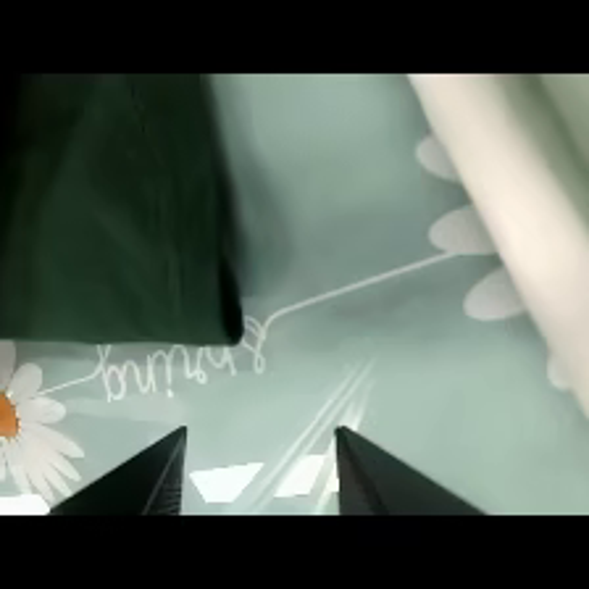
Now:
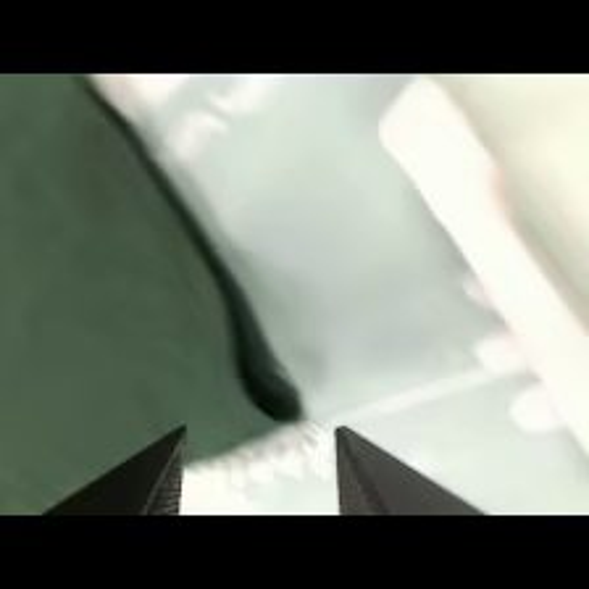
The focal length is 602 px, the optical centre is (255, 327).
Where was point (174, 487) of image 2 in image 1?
on the gripper
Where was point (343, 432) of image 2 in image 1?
on the gripper
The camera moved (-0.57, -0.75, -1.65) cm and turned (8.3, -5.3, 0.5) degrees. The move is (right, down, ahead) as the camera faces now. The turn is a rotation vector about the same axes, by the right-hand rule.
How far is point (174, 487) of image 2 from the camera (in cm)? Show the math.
Same point in image 1: it moves with the camera, so can't triangulate
Depth ~ 17.7 cm
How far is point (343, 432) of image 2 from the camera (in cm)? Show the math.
Same point in image 1: it moves with the camera, so can't triangulate
Depth ~ 18.9 cm
